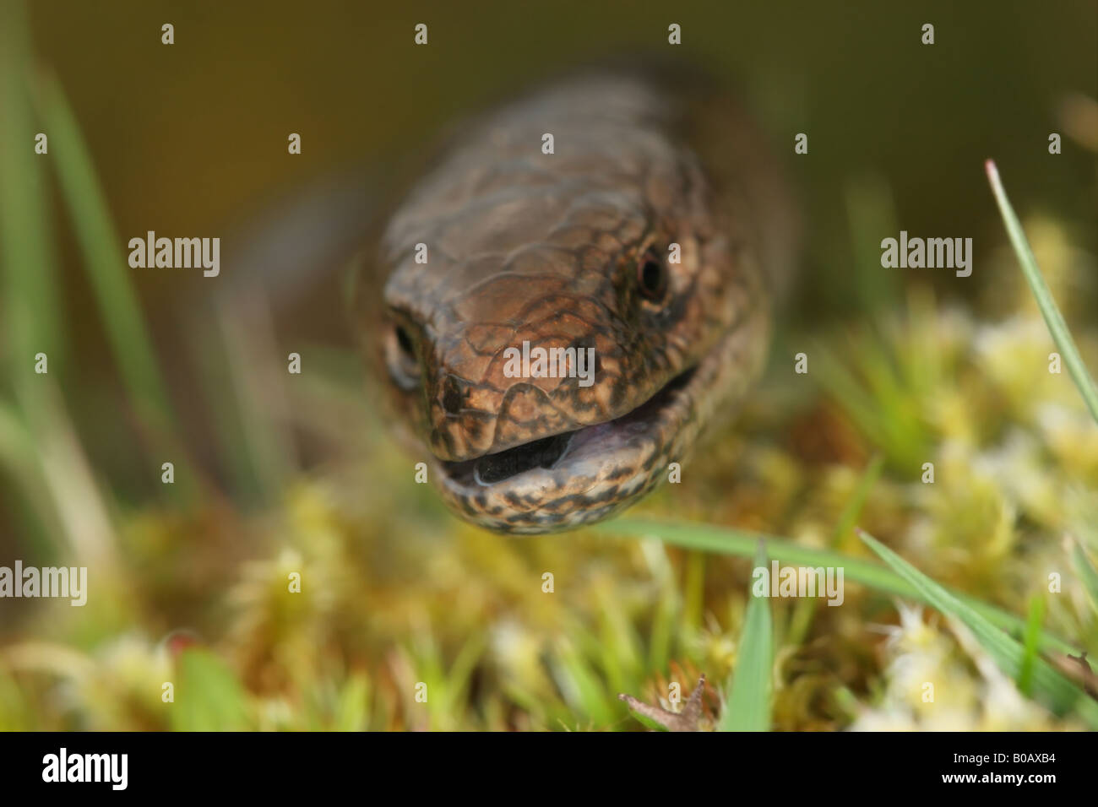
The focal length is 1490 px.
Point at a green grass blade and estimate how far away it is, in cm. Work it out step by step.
Position in the image: (809, 558)
Endpoints: (592, 528), (1076, 650)
Apparent size = sqrt((1076 - 592)**2 + (650 - 528)**2) = 499 px
Actual size ~ 1.4 cm
Depth = focal length * actual size / apparent size = 1490 * 1.4 / 499 = 4.2 cm
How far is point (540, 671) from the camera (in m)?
0.05
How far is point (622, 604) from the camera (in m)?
0.05
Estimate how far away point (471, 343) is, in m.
0.05
